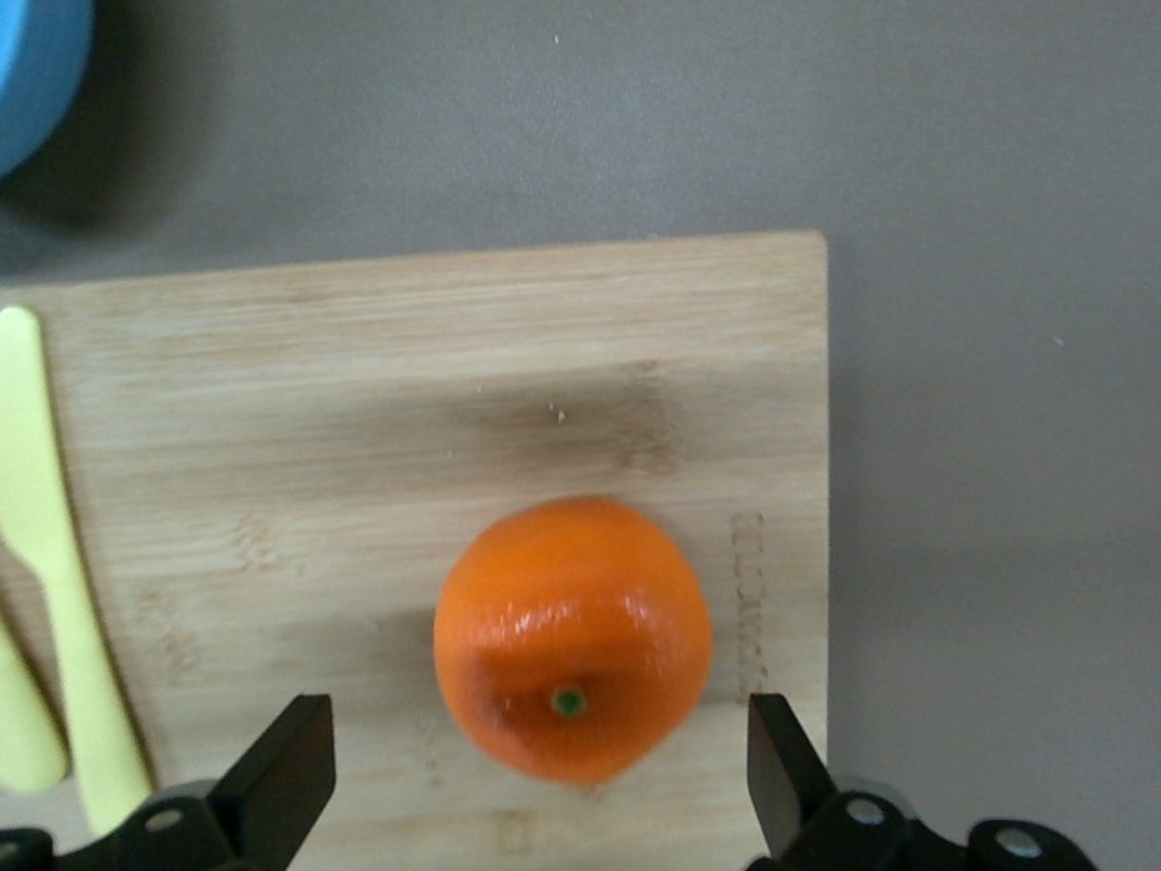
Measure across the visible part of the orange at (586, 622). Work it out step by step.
Real span ≈ 7.2 cm
Opposite edges: (471, 737), (669, 540)
Span in the image = √((669 − 471)² + (737 − 540)²) = 279 px
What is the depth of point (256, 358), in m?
0.206
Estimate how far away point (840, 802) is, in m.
0.106
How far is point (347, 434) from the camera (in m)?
0.211
